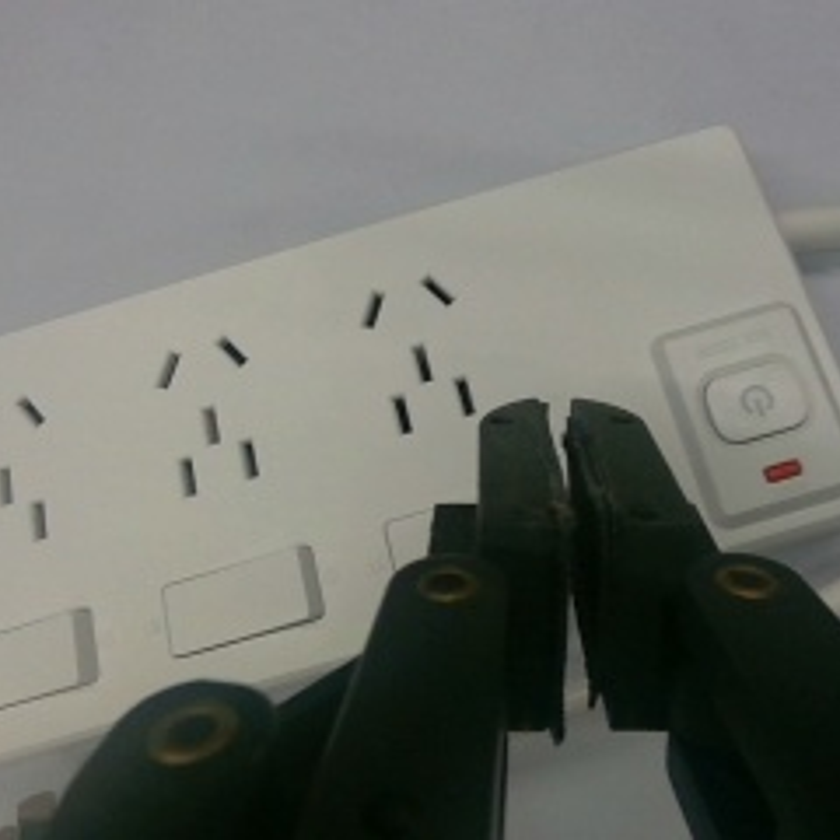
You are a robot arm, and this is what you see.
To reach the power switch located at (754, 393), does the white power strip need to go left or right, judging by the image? right
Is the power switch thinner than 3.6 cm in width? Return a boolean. True
